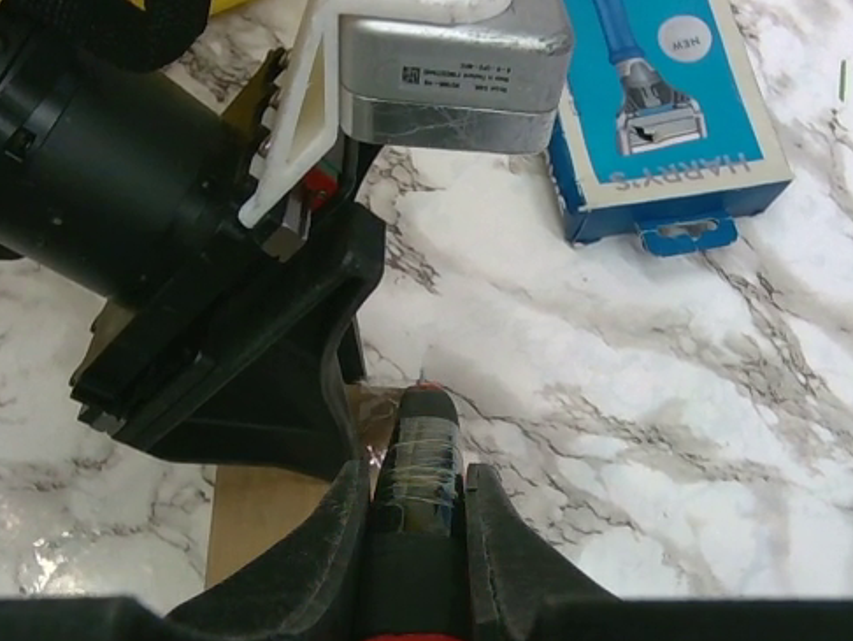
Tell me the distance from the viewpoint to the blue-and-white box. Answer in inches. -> 13.9 in.
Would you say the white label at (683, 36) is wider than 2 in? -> No.
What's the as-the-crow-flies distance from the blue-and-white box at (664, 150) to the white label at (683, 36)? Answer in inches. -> 2.8 in.
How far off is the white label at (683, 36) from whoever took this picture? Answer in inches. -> 14.5 in.
